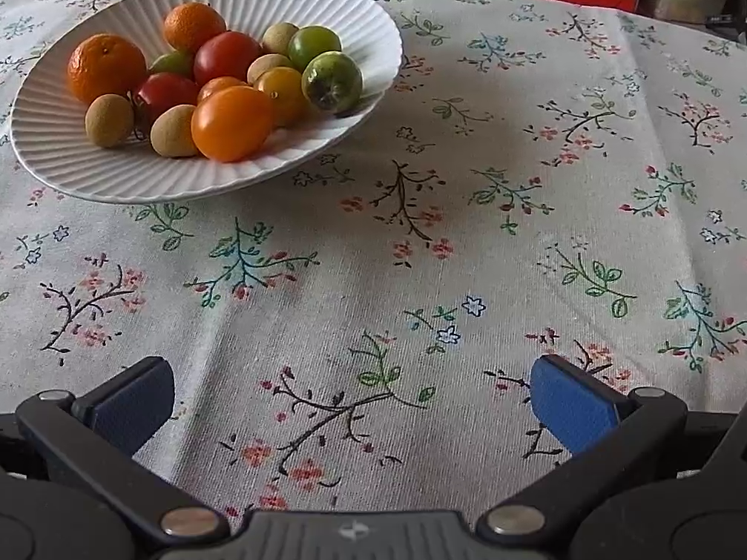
In order to be centred horizontally, the white ribbed plate at pixel (53, 147) would have to be shifted to the right.
Carrying the orange tomato at pixel (234, 121) to the white ribbed plate at pixel (53, 147) means a horizontal move to the left in the frame.
Compared with the white ribbed plate at pixel (53, 147), the green fruit at pixel (333, 84) sits to the right in the photo.
